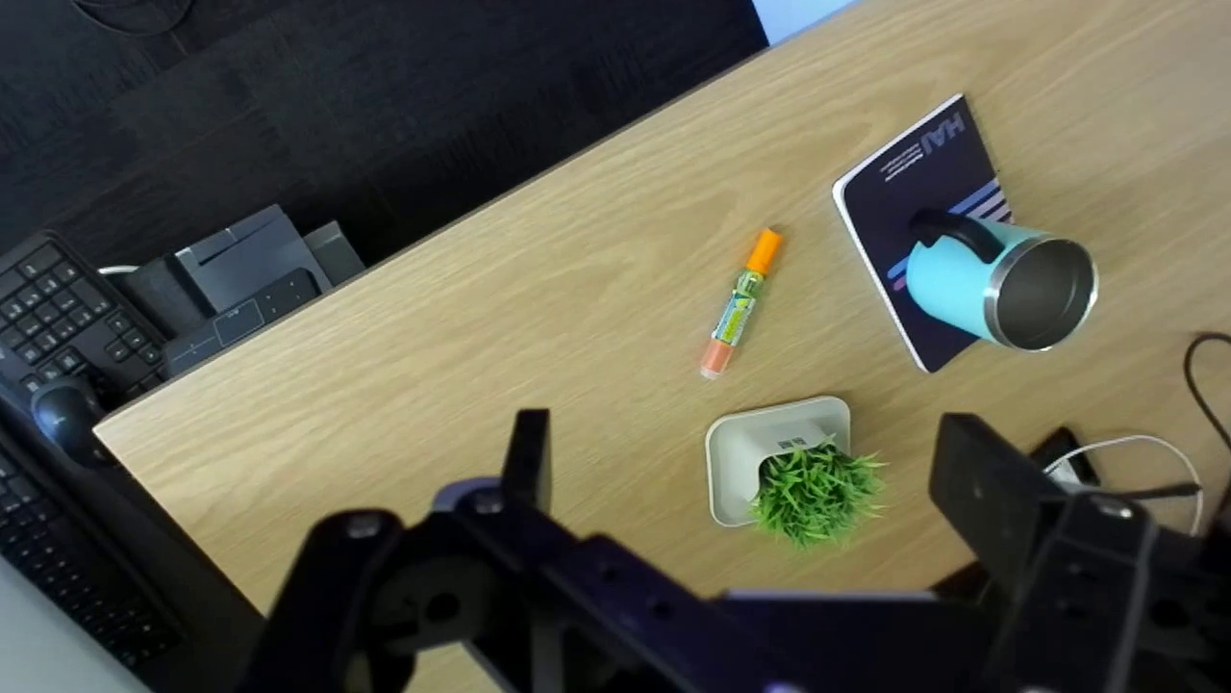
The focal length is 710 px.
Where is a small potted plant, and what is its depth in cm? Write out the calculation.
Pixel: (818, 492)
Endpoints: (758, 470), (873, 516)
Apparent size = √((873 - 758)² + (516 - 470)²) = 124 px
Actual size ≈ 10.0 cm
Depth = focal length × actual size / apparent size = 710 × 10.0 / 124 = 57.3 cm
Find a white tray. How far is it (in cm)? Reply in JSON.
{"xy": [725, 463], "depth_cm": 64.8}
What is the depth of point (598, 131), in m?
1.35
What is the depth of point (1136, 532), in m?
0.11
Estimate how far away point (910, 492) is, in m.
0.71
